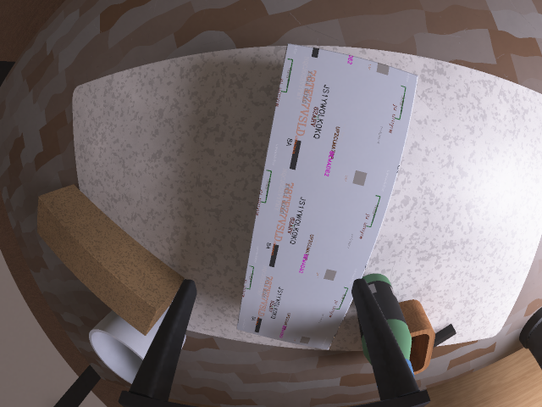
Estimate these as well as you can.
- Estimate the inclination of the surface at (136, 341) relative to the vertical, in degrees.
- 0 degrees
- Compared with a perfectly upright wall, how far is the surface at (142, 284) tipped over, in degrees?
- 0 degrees
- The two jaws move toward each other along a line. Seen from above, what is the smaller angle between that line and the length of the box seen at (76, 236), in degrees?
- 33 degrees
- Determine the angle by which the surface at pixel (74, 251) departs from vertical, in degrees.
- 90 degrees
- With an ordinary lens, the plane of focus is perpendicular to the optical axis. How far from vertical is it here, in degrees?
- 71 degrees
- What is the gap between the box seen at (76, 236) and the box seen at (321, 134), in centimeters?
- 9 centimeters
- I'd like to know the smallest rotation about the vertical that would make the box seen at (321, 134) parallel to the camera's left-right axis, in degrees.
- 79 degrees
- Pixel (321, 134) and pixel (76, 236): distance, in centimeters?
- 29 centimeters
